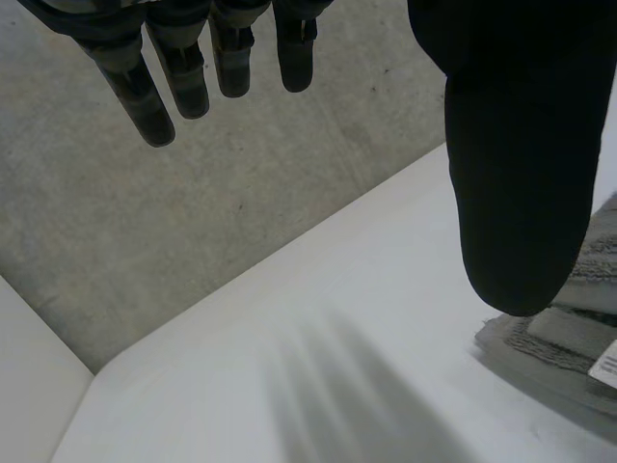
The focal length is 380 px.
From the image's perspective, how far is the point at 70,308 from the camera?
60.4cm

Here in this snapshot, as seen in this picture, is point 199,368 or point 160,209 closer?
point 199,368

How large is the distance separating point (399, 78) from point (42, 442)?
2.435ft

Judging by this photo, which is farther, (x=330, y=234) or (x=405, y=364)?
(x=330, y=234)

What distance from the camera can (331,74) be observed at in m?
0.639

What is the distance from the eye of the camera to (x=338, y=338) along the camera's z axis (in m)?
0.342

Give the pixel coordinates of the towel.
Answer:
(588,288)

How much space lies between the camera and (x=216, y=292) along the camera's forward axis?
2.106 ft

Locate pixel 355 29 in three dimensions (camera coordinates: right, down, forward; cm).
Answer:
(7.7, -34.6, 63.4)

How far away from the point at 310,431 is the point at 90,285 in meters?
0.496

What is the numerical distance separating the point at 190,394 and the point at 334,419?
0.196 meters

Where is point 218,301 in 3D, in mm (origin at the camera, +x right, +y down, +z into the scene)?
(-144, 106, 600)

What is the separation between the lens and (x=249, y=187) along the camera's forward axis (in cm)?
64.0

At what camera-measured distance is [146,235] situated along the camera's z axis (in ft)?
2.007

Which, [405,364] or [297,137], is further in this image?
[297,137]

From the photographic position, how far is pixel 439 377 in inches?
9.62

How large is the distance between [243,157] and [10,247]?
37.8 cm

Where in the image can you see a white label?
(607, 365)

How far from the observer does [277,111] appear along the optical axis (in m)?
0.628
